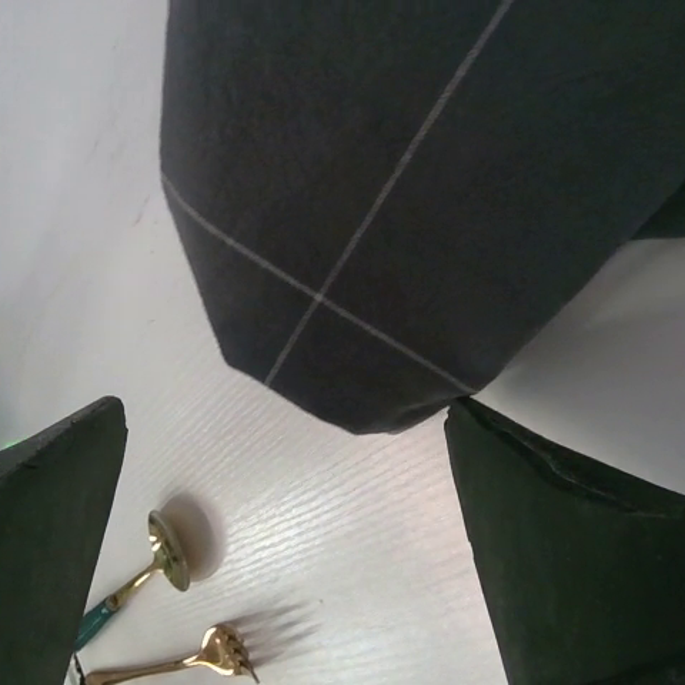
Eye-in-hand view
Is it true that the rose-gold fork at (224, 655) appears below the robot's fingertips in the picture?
Yes.

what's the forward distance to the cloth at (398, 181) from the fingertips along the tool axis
Roughly 0.022 meters.

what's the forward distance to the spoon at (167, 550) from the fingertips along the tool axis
Roughly 0.006 meters.

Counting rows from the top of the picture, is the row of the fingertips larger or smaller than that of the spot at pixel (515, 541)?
Smaller.

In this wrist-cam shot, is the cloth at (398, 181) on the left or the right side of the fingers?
Right.

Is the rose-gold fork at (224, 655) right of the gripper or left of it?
Left.

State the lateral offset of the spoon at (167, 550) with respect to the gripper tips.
Left by 0.055 meters.

